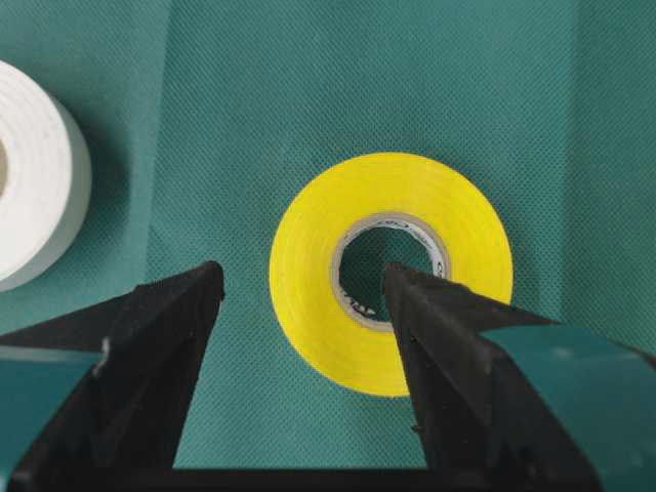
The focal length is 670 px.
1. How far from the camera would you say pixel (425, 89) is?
Pixel (425, 89) is at a depth of 22.8 cm.
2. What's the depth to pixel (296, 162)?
Seen from the camera, pixel (296, 162) lies at a depth of 22.6 cm.
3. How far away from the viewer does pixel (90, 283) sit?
The distance from the camera to pixel (90, 283) is 22.2 cm.
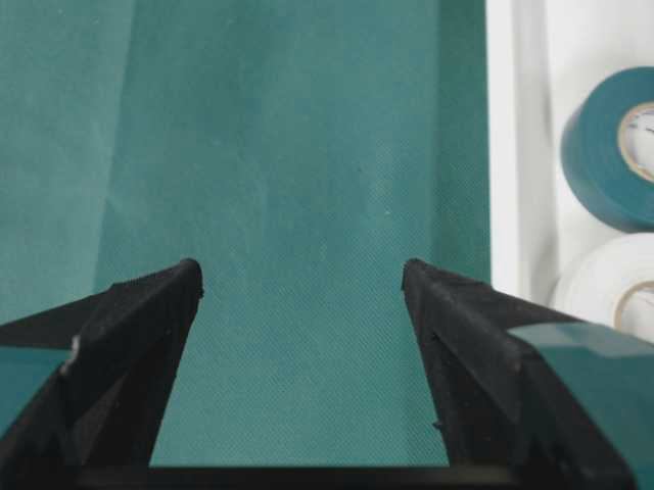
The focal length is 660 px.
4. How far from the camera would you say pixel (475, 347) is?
Pixel (475, 347) is at a depth of 11.0 cm.
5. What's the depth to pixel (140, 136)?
Seen from the camera, pixel (140, 136) lies at a depth of 28.8 cm.
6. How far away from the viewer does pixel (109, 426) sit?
The distance from the camera to pixel (109, 426) is 11.9 cm.
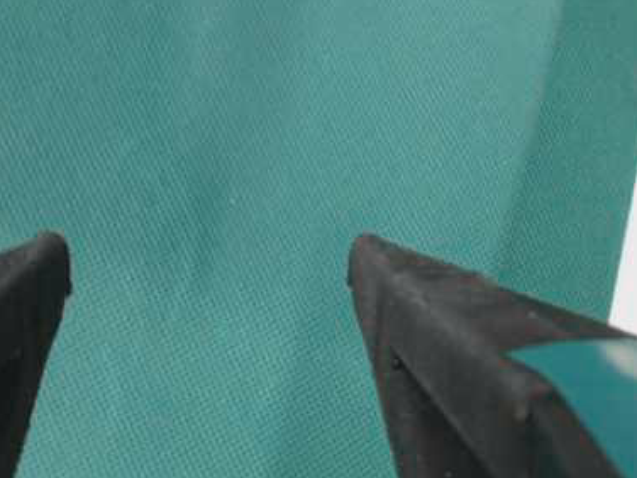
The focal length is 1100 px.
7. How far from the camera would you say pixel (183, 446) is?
Pixel (183, 446) is at a depth of 24.7 cm.
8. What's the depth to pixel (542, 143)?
Seen from the camera, pixel (542, 143) lies at a depth of 29.1 cm.
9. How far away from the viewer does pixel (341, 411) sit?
The distance from the camera to pixel (341, 411) is 25.9 cm.
